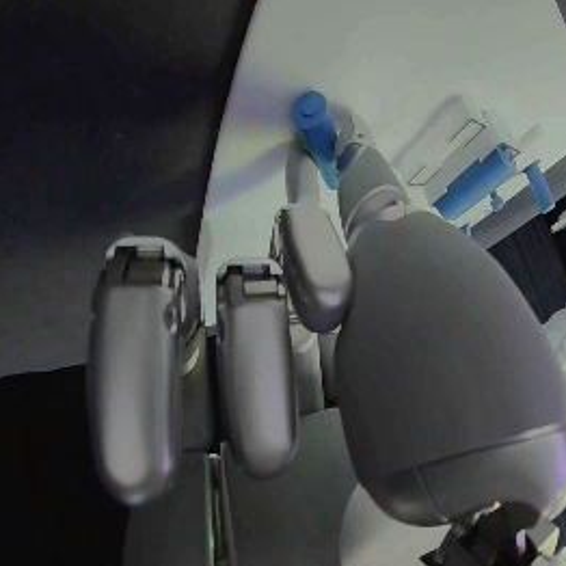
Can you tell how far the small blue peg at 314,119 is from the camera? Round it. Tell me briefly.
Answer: Approximately 4 in.
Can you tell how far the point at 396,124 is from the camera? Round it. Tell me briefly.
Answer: Approximately 5 in.
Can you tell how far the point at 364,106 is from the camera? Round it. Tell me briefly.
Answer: Approximately 4 in.
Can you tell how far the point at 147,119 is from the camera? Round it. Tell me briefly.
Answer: Approximately 4 in.
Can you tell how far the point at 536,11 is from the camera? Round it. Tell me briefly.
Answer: Approximately 3 in.
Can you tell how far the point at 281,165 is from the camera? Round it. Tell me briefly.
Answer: Approximately 5 in.
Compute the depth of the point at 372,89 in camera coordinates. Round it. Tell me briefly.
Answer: 4 in, roughly.
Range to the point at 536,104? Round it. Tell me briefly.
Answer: 5 in, roughly.
